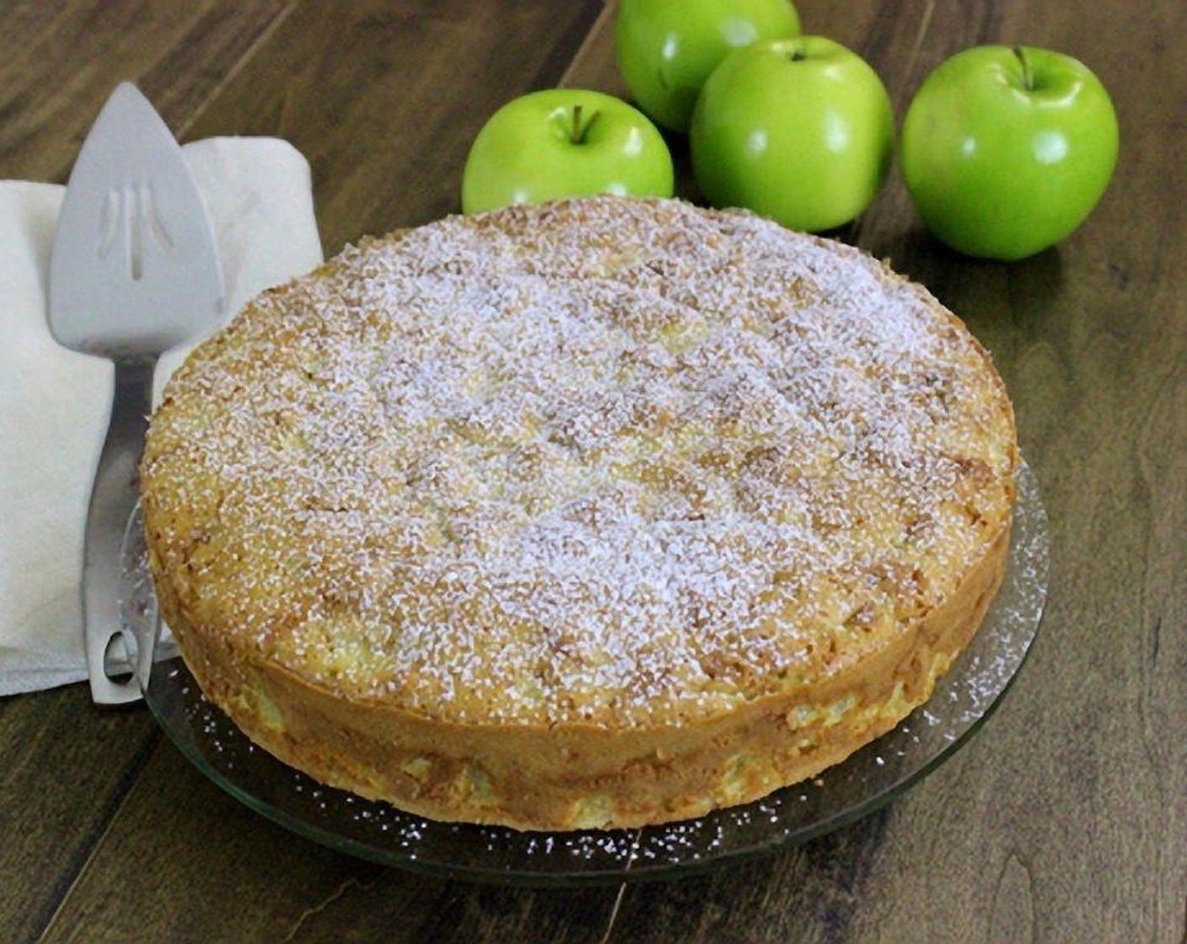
### Give me the depth of the point at (x=548, y=699). A rough figure will do. Say it as you would aloud.
five hundred seventy-nine millimetres

### Camera distance of the green apple at (x=1008, y=148)? A rough figure will do. Say it as you would aloud.
seven hundred ninety-eight millimetres

### In this photo, does the cake server lie less than 1300 millimetres from the point the shot was taken from?
yes

### In terms of depth, which comes first from the camera: the round cake at (x=581, y=512) or the point at (x=990, y=158)?
the round cake at (x=581, y=512)

